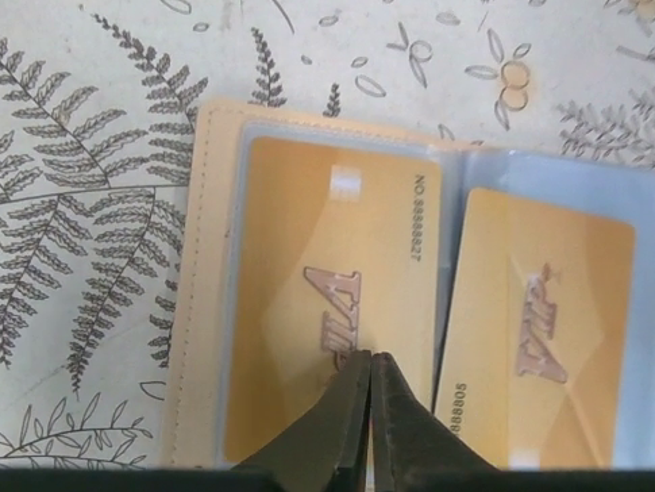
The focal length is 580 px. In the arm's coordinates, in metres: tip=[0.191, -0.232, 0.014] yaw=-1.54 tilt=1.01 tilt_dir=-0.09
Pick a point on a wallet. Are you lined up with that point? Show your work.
Wallet: pixel (332, 202)
Going straight down, the gripper lands at: (363, 366)
Gap right in the picture: about -0.011 m
Gap up in the picture: about 0.043 m
Picture right, in the arm's axes = (cos(yaw), sin(yaw)) = (cos(-1.54), sin(-1.54)) = (0.031, -1.000)
Picture up, in the arm's axes = (-sin(yaw), cos(yaw)) = (1.000, 0.031)
Move = gap right * picture right + gap up * picture up = -0.011 * (0.031, -1.000) + 0.043 * (1.000, 0.031) = (0.043, 0.012) m
New position = tip + move = (0.191, -0.232) + (0.043, 0.012) = (0.234, -0.220) m
Distance to move = sqrt(0.043^2 + 0.012^2) = 0.045 m
Lined up (within 0.02 m)? 0.045 >= 0.02, so no
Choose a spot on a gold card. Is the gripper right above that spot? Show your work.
Gold card: pixel (539, 303)
Going straight down, the gripper lands at: (363, 366)
Gap right in the picture: about 0.050 m
Gap up in the picture: about 0.017 m
Picture right, in the arm's axes = (cos(yaw), sin(yaw)) = (cos(-1.54), sin(-1.54)) = (0.031, -1.000)
Picture up, in the arm's axes = (-sin(yaw), cos(yaw)) = (1.000, 0.031)
Move = gap right * picture right + gap up * picture up = 0.050 * (0.031, -1.000) + 0.017 * (1.000, 0.031) = (0.019, -0.049) m
New position = tip + move = (0.191, -0.232) + (0.019, -0.049) = (0.210, -0.281) m
Distance to move = sqrt(0.019^2 + (-0.049)^2) = 0.053 m
Lined up (within 0.02 m)? 0.053 >= 0.02, so no
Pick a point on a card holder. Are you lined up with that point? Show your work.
Card holder: pixel (650, 199)
Going straight down, the gripper lands at: (363, 366)
Gap right in the picture: about 0.090 m
Gap up in the picture: about 0.051 m
Picture right, in the arm's axes = (cos(yaw), sin(yaw)) = (cos(-1.54), sin(-1.54)) = (0.031, -1.000)
Picture up, in the arm's axes = (-sin(yaw), cos(yaw)) = (1.000, 0.031)
Move = gap right * picture right + gap up * picture up = 0.090 * (0.031, -1.000) + 0.051 * (1.000, 0.031) = (0.054, -0.088) m
New position = tip + move = (0.191, -0.232) + (0.054, -0.088) = (0.245, -0.320) m
Distance to move = sqrt(0.054^2 + (-0.088)^2) = 0.103 m
Lined up (within 0.02 m)? 0.103 >= 0.02, so no
